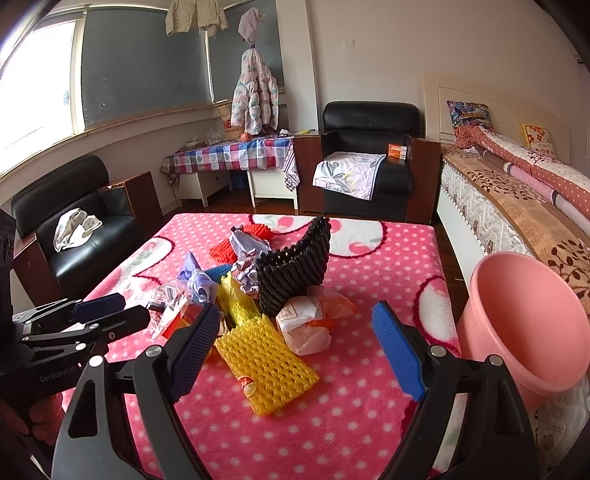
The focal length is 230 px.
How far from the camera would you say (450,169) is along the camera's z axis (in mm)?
949

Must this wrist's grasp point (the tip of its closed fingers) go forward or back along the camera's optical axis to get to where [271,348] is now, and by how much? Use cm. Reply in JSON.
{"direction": "forward", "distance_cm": 4.6}

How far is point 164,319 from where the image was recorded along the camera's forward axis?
0.187 m

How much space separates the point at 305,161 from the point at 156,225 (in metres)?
0.972

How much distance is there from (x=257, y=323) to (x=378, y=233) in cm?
23.7

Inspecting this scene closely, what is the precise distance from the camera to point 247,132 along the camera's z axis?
64.33 inches

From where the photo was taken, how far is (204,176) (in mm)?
1851

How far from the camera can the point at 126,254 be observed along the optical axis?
35.19 inches

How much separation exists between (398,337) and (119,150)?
6.699ft

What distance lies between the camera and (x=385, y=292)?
0.243 meters

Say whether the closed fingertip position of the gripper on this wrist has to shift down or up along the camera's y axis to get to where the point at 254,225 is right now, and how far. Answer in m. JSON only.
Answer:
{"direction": "up", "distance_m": 0.065}

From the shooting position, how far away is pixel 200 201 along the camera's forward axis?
6.750ft

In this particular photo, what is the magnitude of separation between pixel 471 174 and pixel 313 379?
96.0 centimetres

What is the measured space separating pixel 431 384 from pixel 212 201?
2185 mm

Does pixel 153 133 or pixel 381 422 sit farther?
pixel 153 133

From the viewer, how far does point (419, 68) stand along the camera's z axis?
4.144ft

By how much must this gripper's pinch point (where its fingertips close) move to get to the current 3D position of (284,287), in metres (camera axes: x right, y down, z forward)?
(-0.011, -0.001, 0.052)

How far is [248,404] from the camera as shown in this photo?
0.486 ft

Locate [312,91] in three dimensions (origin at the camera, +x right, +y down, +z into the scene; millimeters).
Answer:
(134, -1312, 1647)

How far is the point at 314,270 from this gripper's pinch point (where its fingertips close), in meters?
0.065

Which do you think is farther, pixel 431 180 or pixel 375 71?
pixel 375 71

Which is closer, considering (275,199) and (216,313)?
(216,313)

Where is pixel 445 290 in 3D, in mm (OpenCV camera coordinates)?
(176, 56, 223)

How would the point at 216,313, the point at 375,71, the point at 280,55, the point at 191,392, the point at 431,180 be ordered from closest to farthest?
the point at 216,313, the point at 191,392, the point at 431,180, the point at 375,71, the point at 280,55

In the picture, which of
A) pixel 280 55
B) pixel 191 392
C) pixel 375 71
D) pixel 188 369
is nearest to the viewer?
pixel 188 369

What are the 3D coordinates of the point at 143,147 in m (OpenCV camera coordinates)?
(-1.322, -0.827, 1.508)
